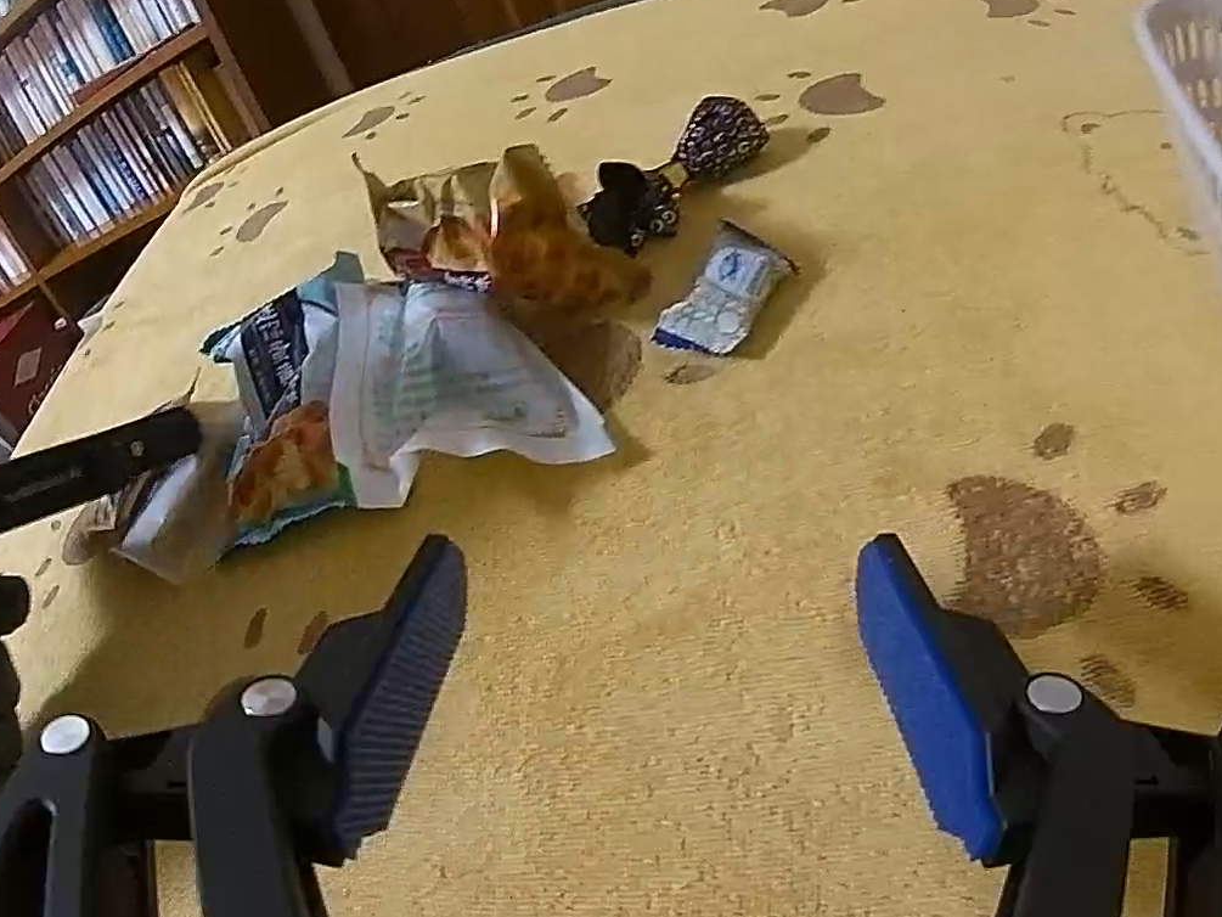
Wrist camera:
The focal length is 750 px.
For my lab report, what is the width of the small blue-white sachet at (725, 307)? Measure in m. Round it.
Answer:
0.02m
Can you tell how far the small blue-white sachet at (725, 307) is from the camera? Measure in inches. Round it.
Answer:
9in
